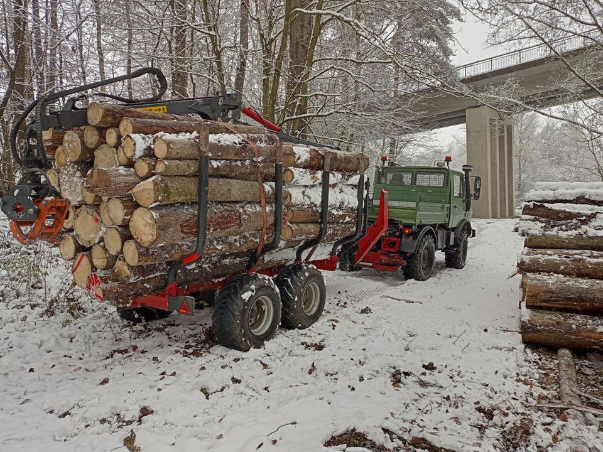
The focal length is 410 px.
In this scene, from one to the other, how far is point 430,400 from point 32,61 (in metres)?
11.1

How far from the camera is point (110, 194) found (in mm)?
3514

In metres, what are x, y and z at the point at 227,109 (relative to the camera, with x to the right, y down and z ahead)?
(-0.90, -1.41, 4.89)

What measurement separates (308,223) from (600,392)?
11.8 ft

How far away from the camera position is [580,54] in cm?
977

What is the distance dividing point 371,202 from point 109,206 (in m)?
5.48

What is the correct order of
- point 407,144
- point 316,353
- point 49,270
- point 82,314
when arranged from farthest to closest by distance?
point 407,144 → point 49,270 → point 82,314 → point 316,353

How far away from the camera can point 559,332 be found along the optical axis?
446cm

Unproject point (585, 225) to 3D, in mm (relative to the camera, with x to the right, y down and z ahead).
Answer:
(3665, -4, 5227)

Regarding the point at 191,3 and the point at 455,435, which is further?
the point at 191,3

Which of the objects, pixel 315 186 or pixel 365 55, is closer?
pixel 315 186

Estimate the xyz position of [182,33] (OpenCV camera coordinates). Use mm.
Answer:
(-3023, -4890, 10297)

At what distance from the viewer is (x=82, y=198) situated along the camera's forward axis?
3988 millimetres

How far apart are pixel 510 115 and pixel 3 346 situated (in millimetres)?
10272

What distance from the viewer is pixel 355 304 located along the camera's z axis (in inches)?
253

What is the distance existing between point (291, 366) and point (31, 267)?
5.11 meters

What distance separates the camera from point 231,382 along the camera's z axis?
3.78 metres

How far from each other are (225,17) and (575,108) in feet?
31.6

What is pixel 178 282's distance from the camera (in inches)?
171

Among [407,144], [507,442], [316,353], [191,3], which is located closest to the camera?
[507,442]

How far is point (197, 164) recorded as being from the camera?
13.1 feet

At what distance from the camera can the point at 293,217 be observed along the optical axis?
5.25 metres

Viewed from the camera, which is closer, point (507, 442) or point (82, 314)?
point (507, 442)
